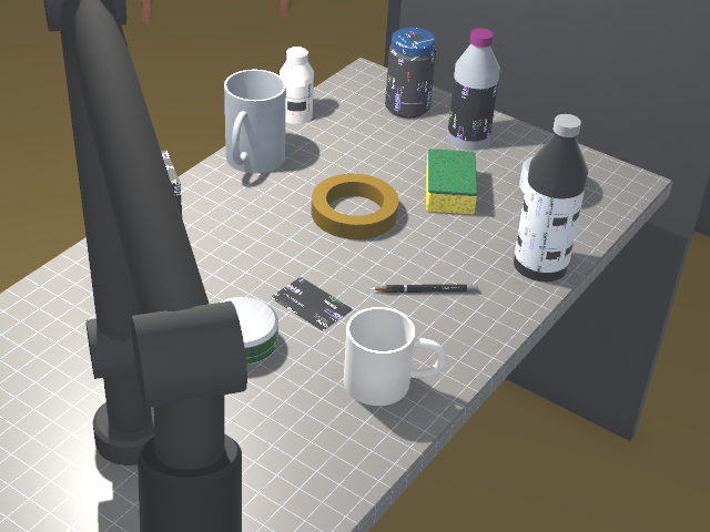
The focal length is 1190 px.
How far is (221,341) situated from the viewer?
71.7cm

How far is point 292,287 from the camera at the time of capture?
56.93 inches

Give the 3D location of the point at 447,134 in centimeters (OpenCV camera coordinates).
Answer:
(13.4, -19.0, 172.0)

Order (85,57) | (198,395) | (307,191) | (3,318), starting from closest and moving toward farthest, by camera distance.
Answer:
(198,395), (85,57), (3,318), (307,191)

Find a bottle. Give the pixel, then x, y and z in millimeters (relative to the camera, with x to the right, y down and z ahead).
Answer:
(551, 204), at (232, -73, 1406)

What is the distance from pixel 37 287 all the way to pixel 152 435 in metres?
0.316

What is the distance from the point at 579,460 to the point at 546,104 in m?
0.646

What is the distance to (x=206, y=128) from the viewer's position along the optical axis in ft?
9.467

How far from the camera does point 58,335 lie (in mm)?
1362

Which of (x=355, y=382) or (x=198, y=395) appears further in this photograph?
(x=355, y=382)

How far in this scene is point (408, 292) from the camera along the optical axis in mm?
1449

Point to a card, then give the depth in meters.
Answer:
[311, 304], 1.424 meters

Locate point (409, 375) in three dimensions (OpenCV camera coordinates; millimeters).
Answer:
(60, 120, 1306)

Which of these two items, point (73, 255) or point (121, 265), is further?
point (73, 255)

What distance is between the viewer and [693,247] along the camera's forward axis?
2609mm

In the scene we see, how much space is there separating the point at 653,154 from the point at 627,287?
0.261 meters

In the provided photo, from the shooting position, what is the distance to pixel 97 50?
2.929 ft

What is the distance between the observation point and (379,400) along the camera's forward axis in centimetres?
129.5

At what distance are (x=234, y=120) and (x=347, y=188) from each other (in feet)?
0.578
